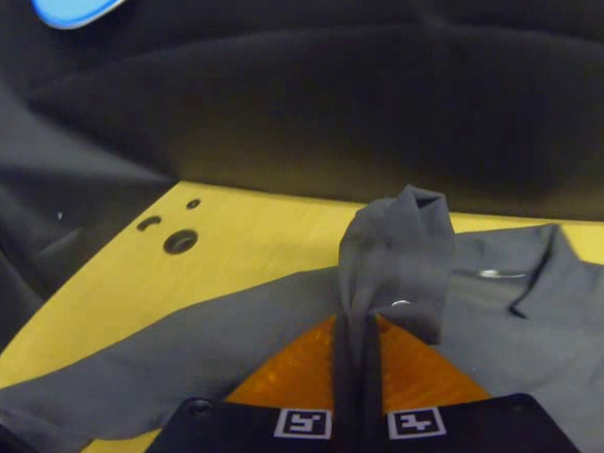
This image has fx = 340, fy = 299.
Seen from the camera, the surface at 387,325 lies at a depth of 13 centimeters.
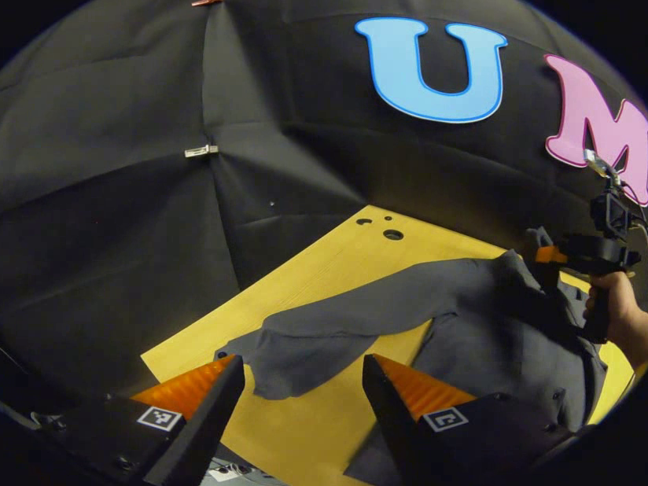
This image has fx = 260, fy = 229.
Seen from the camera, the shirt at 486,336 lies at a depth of 34 centimeters.
